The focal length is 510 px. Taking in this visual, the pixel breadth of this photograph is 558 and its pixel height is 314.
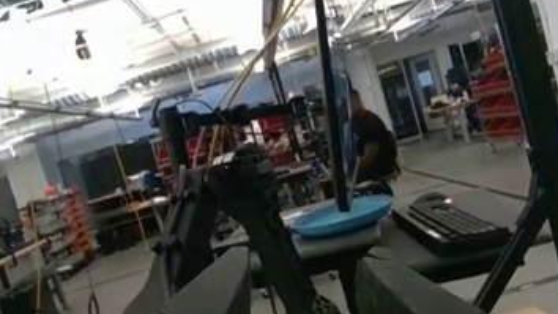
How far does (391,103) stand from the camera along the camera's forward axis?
5212 millimetres

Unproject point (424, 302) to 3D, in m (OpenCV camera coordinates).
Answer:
(0.022, 0.022, 0.078)

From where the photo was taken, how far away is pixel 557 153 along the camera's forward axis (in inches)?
25.15

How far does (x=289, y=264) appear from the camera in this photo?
2.069 ft

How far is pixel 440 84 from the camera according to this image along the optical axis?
204.59 inches

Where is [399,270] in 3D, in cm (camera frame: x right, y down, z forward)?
(2.1, 2.0, 9.1)

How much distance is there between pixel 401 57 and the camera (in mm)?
5184

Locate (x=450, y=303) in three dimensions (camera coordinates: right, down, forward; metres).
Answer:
(0.026, 0.022, 0.077)

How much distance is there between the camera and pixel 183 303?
73 mm

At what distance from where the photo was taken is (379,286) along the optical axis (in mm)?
87

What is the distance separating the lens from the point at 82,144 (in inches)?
199.68

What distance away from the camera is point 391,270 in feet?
0.297
